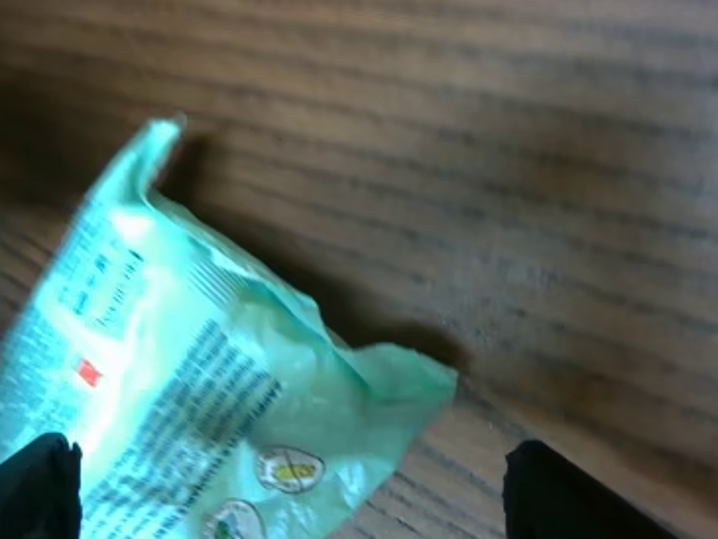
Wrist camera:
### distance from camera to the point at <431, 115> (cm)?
12.1 cm.

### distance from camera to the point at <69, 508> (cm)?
9.0 cm.

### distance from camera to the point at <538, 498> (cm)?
8.7 cm.

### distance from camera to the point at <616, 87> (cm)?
11.0 cm.

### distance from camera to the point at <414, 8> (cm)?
12.0 cm.

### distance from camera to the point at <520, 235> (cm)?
11.7 cm.

